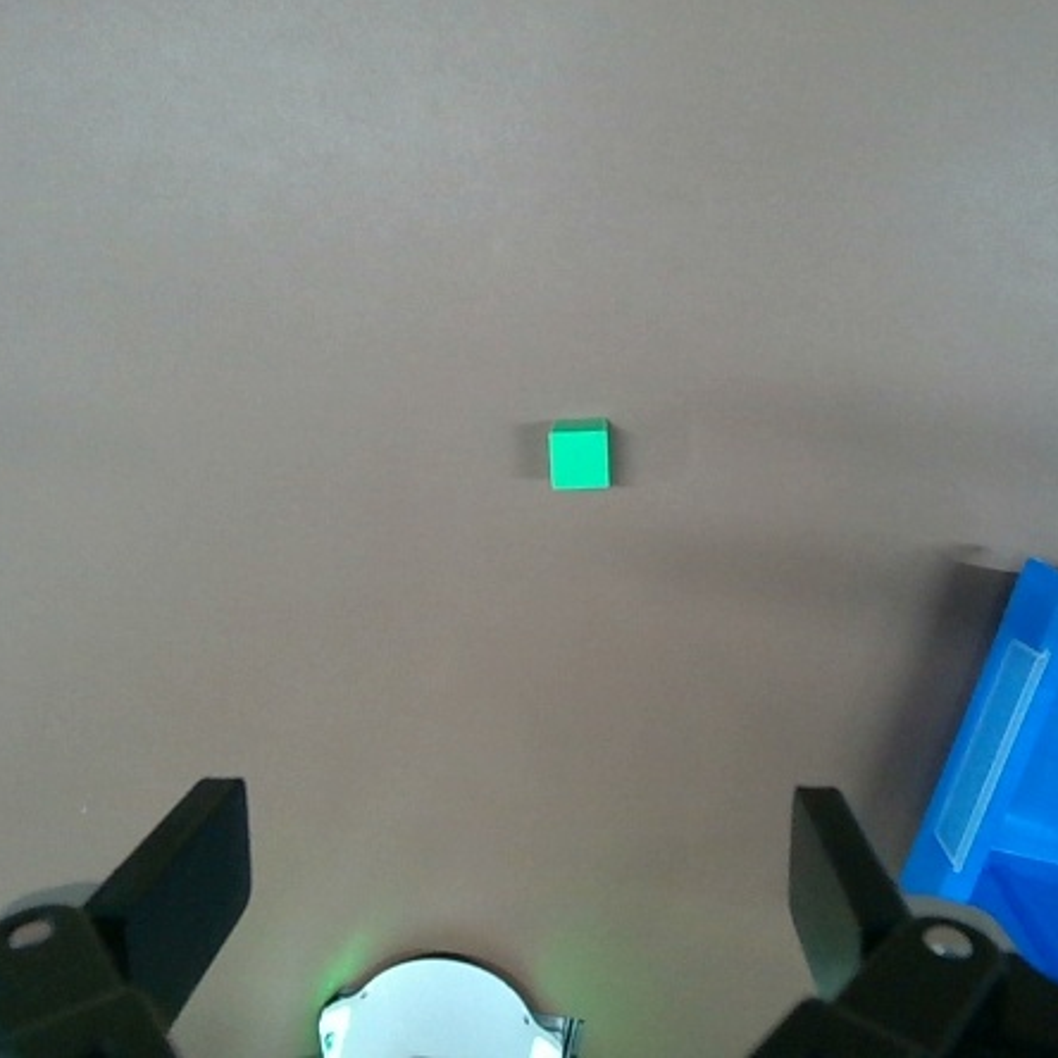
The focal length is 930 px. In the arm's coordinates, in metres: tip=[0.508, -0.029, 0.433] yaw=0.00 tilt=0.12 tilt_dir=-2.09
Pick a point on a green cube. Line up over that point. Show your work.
Green cube: at (580, 439)
Spot straight below the gripper: (601, 471)
Error right in the image ≈ -0.013 m
Error up in the image ≈ 0.019 m
Image right, in the arm's axes = (cos(yaw), sin(yaw)) = (cos(0.00), sin(0.00)) = (1.000, 0.000)
Image up, in the arm's axes = (-sin(yaw), cos(yaw)) = (0.000, 1.000)
Move = error right * image right + error up * image up = -0.013 * (1.000, 0.000) + 0.019 * (0.000, 1.000) = (-0.013, 0.019) m
Target = tip + move = (0.508, -0.029) + (-0.013, 0.019) = (0.495, -0.010) m
Distance to move = sqrt((-0.013)^2 + 0.019^2) = 0.023 m
Lined up before the move (within 0.02 m)? 0.023 >= 0.02, so no
